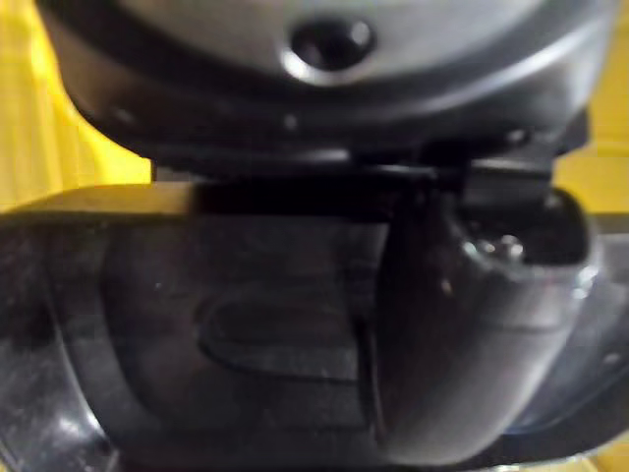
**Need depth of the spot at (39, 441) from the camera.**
Close to 10.6 centimeters.

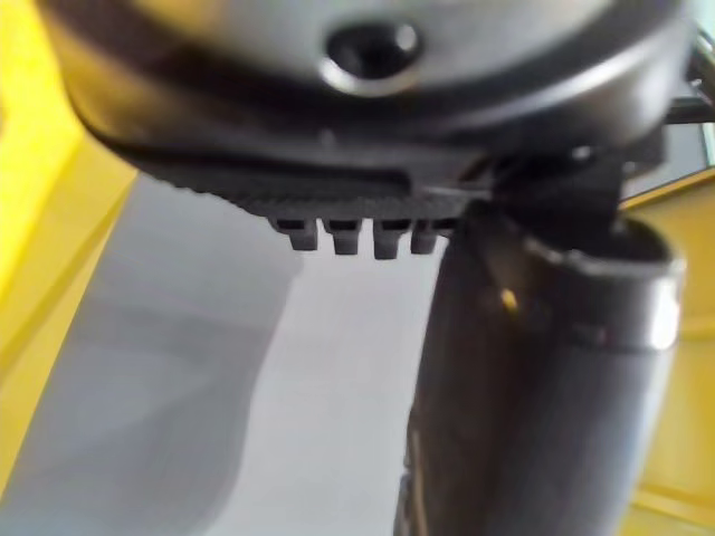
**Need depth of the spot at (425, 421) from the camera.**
Close to 7.2 centimeters.

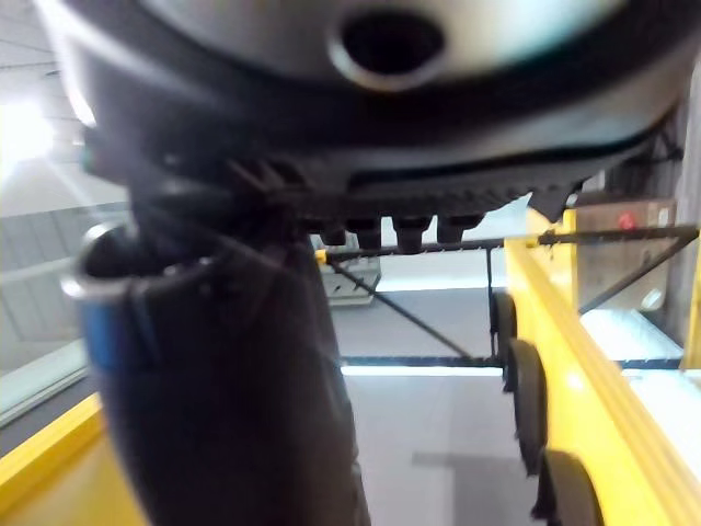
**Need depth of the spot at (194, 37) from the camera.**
Close to 4.3 centimeters.

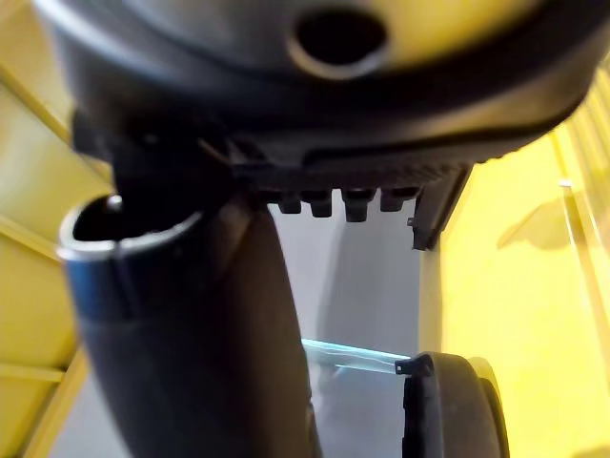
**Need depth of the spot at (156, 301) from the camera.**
Close to 5.1 centimeters.

